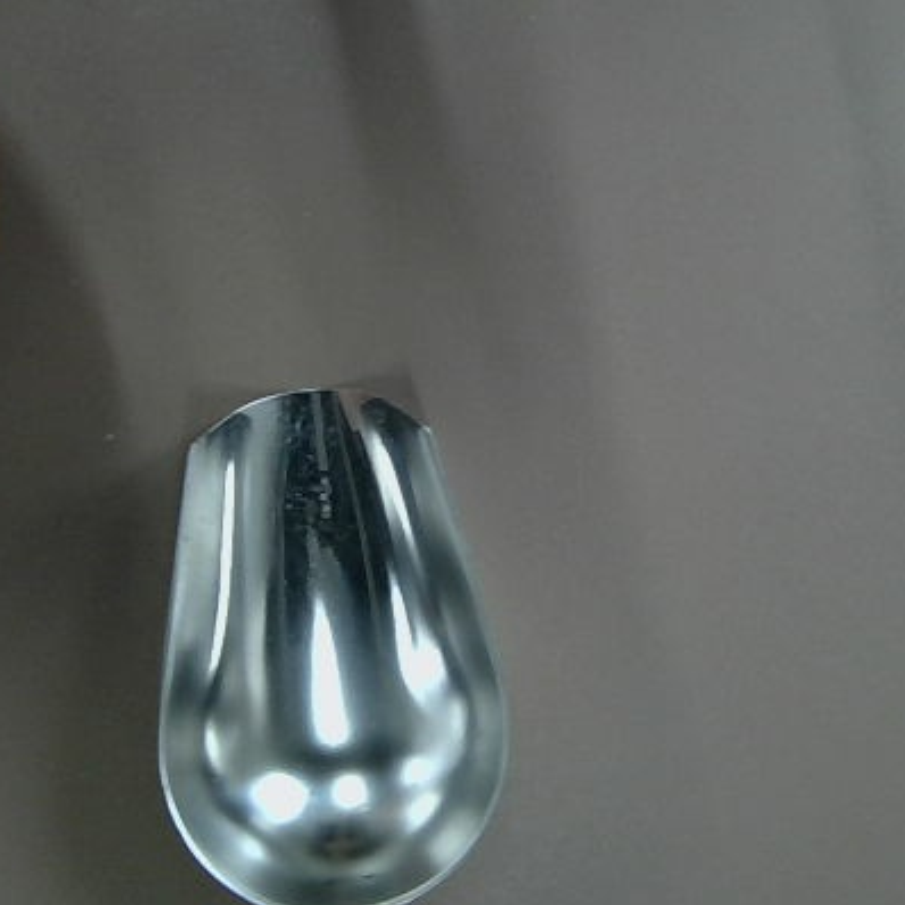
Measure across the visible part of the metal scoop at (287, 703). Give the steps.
Real span ≈ 9.6 cm
Edges: (162, 703), (503, 703)
Span in the image = 503 - 162 = 341 px
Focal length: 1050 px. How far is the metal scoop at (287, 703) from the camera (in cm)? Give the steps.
Distance from the camera = focal length × real span / span in the image = 1050 × 9.6 / 341 = 29.6 cm
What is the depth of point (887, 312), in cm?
33.2
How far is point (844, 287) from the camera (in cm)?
33.0
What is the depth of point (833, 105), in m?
0.322
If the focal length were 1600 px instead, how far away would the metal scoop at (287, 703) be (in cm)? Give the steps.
Distance from the camera = focal length × real span / span in the image = 1600 × 9.6 / 341 = 45.0 cm
